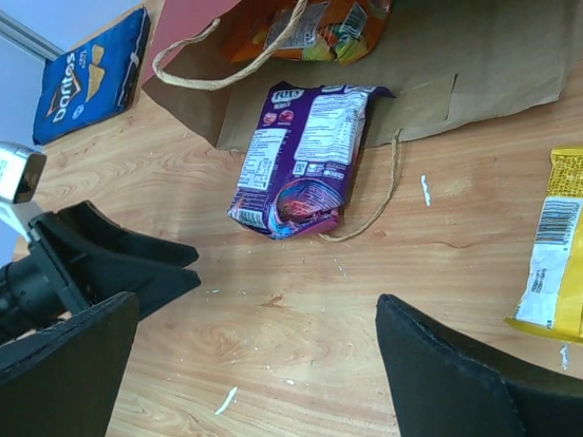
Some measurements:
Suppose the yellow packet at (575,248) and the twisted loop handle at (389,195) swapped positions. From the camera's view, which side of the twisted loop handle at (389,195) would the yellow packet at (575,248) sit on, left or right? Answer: Left.
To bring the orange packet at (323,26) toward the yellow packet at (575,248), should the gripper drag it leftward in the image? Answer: No.
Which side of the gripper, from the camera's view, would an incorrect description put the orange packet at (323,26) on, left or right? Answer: Left.
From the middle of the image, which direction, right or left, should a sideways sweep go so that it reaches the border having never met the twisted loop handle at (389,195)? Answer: Left.
